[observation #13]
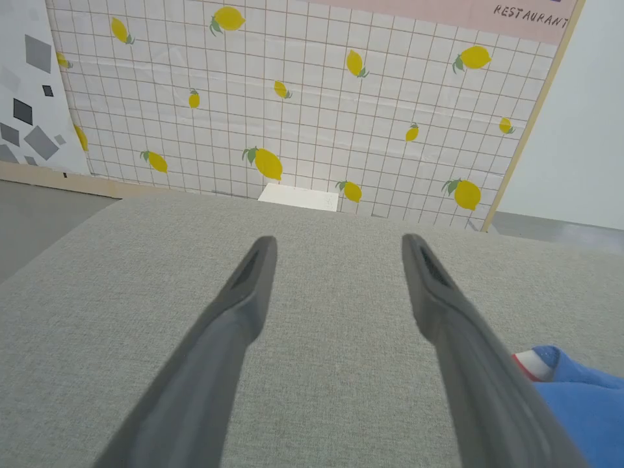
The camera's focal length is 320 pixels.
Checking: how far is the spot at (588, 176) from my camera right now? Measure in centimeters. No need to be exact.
99 centimetres
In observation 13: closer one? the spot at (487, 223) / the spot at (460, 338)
the spot at (460, 338)
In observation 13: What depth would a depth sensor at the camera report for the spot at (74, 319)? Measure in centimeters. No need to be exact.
26 centimetres
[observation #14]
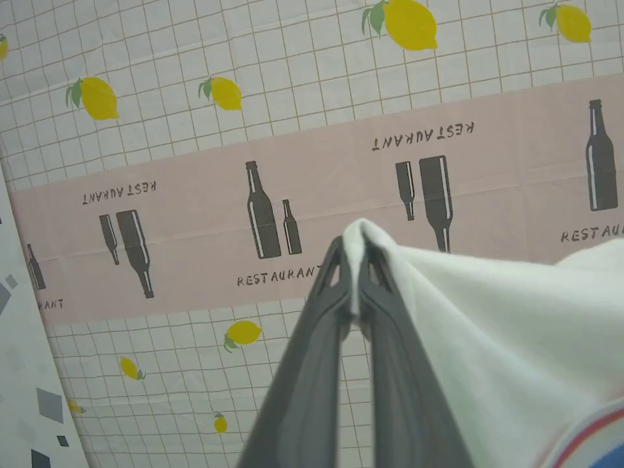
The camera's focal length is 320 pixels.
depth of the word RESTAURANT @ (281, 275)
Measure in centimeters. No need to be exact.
60 centimetres
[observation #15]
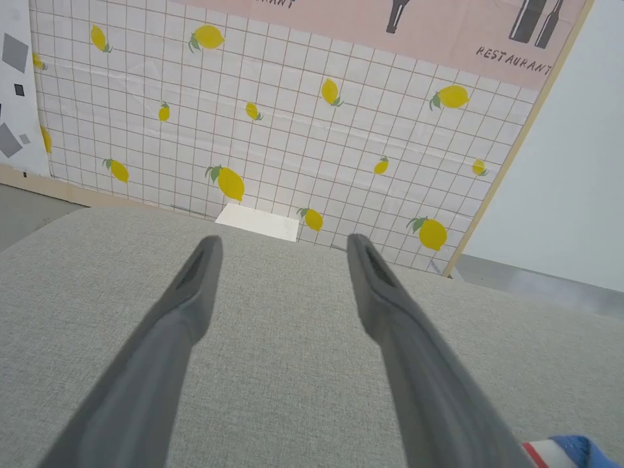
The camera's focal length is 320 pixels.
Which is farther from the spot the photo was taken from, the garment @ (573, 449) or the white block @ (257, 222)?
the white block
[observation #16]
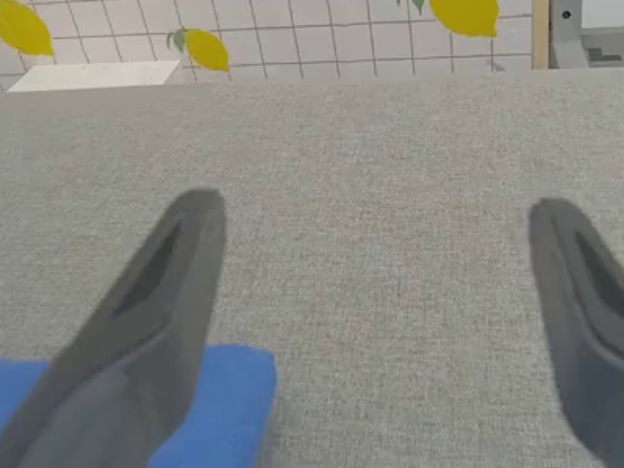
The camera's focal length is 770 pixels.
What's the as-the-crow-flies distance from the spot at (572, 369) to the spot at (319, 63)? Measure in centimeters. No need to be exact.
92 centimetres
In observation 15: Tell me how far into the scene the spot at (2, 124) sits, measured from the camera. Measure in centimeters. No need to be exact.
81 centimetres
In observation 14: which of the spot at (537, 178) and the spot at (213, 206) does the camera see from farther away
the spot at (213, 206)
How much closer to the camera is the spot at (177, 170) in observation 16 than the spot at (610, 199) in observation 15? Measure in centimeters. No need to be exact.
69 centimetres
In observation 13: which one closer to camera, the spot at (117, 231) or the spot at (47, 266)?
the spot at (47, 266)
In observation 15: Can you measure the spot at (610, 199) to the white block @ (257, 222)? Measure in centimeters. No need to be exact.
111 centimetres
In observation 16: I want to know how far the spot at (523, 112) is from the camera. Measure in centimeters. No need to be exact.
38 centimetres
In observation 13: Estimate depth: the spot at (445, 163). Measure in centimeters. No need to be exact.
86 centimetres
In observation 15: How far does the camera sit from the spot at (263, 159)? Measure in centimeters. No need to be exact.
84 centimetres
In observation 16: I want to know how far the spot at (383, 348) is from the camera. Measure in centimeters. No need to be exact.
26 centimetres
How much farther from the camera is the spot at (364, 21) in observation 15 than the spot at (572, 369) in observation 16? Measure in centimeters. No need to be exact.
60 centimetres
